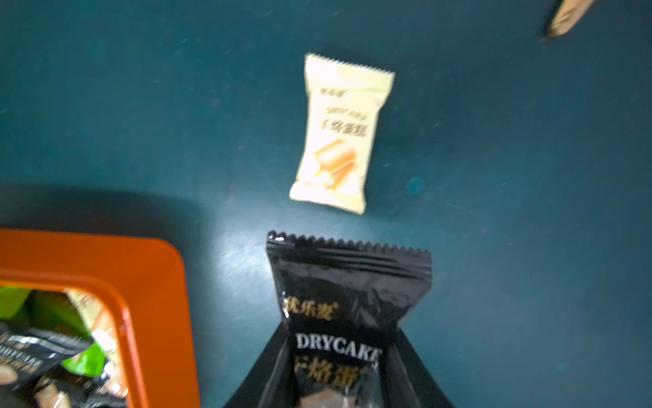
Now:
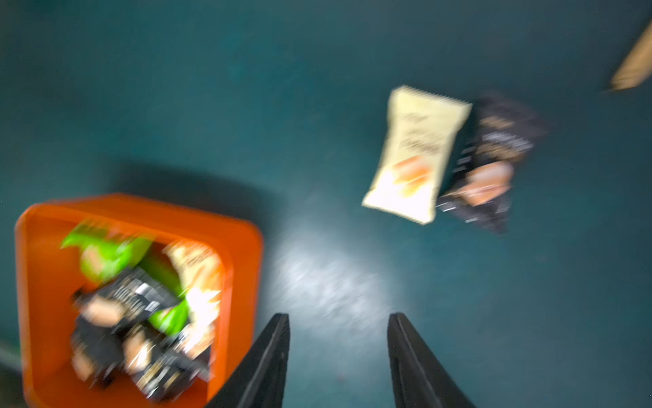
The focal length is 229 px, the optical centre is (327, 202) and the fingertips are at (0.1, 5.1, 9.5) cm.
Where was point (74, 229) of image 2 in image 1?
out of view
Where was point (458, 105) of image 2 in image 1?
[380, 75]
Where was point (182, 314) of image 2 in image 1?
[97, 354]
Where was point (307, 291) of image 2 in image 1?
[247, 300]
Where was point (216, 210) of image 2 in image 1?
[118, 230]
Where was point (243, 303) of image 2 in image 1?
[166, 332]
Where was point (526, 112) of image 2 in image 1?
[454, 75]
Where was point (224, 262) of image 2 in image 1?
[110, 304]
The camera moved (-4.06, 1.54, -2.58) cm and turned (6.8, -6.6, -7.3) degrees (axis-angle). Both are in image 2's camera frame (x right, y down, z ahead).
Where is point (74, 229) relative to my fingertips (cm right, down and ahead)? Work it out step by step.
Same point in image 1: out of view, so can't triangulate
Depth by eye ~ 20.6 cm
Right of the camera ~ -22.9 cm
Down from the camera ~ 2.3 cm
From the fingertips = (right, down, depth) - fingertips = (-22.9, 2.3, 20.6) - (0.1, 5.1, 9.5) = (-23.0, -2.8, 11.1) cm
Would the fingertips close on that exact spot? no
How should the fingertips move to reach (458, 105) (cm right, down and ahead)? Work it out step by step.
Same point in image 1: (380, 75)
Lens distortion: small
Corrected for the turn = (380, 75) rotated by (-6.8, 6.6, 7.3) degrees = (419, 114)
Shift in x = 419 - 458 = -39 px
Pixels from centre = 419 - 327 = 92 px
Depth = (focal length * move right - pixels from centre * move ahead) / shift = (229 * (-4.06) - 92 * (-2.58)) / (-39) = (-929.74 - (-237.36)) / (-39) = -692.38 / (-39) = 17.8 cm
Right of the camera ~ 10.3 cm
Down from the camera ~ -7.0 cm
From the fingertips = (right, down, depth) - fingertips = (10.3, -7.0, 17.8) - (0.1, 5.1, 9.5) = (10.2, -12.1, 8.3) cm
Would the fingertips close on that exact spot? no
